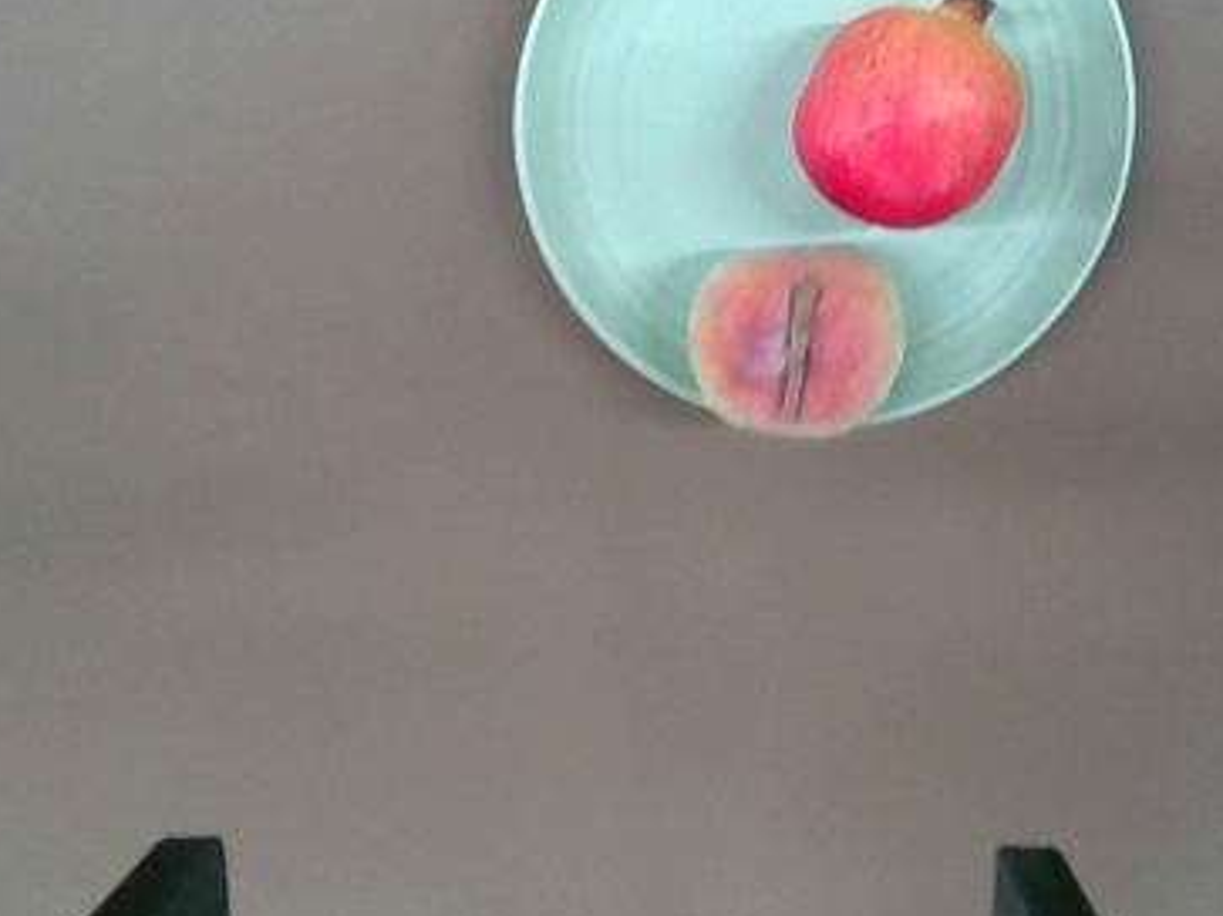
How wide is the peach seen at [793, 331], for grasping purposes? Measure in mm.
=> Somewhere near 74 millimetres.
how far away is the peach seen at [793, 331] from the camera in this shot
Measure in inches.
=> I'd say 17.5 inches.
